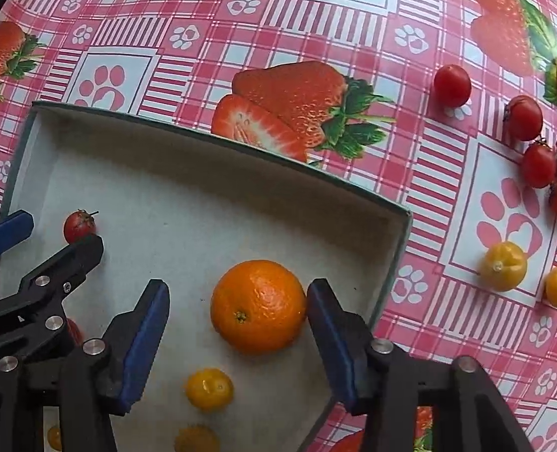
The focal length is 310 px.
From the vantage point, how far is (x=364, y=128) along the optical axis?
138 mm

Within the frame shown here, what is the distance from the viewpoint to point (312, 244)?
0.455 ft

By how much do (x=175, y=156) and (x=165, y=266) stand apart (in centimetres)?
5.7

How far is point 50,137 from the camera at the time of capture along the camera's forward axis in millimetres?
152

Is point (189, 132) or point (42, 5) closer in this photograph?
point (189, 132)

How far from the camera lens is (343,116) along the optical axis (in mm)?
139

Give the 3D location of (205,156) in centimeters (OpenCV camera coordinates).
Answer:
(-3.4, -3.3, 14.1)

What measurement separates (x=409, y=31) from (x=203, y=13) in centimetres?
12.1

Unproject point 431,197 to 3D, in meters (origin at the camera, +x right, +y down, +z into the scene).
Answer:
(0.073, -0.012, 0.133)

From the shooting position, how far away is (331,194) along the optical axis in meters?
0.125

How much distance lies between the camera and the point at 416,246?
134 millimetres

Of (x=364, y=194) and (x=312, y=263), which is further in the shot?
(x=312, y=263)

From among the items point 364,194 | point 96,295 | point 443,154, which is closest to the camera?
point 364,194

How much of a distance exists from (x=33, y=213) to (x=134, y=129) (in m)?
0.105

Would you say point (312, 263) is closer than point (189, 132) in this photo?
No

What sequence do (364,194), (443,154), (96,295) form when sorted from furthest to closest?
(96,295)
(443,154)
(364,194)

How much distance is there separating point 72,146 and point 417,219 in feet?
0.666

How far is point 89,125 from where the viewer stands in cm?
15.2

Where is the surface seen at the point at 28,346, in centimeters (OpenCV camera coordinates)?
(-7.7, 4.0, 6.9)

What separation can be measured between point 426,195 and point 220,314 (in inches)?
4.12

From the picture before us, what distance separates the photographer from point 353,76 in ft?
0.453

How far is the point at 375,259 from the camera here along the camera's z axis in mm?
132

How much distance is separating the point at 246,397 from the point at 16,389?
11.5 centimetres
